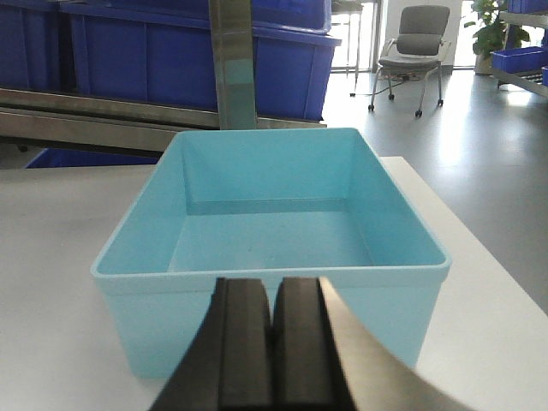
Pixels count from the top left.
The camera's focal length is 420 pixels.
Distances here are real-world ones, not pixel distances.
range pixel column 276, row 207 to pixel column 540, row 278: 159.2 cm
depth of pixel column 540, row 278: 170.8 cm
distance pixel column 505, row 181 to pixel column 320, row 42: 217.8 cm
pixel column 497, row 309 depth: 39.7 cm
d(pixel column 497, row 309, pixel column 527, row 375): 7.6 cm
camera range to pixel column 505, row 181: 249.3 cm
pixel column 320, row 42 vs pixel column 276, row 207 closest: pixel column 276, row 207
